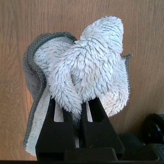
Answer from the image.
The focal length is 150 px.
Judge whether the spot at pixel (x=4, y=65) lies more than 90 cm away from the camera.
no

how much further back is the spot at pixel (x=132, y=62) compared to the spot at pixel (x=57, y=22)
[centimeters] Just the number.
8.0

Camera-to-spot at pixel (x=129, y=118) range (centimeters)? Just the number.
56.9

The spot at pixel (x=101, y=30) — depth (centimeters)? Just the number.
10.7

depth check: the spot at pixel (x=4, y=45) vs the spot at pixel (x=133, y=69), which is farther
spot at pixel (x=133, y=69)

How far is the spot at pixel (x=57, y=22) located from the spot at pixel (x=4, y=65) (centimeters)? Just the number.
20.1

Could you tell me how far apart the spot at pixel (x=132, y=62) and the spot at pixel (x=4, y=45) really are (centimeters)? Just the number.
38.3

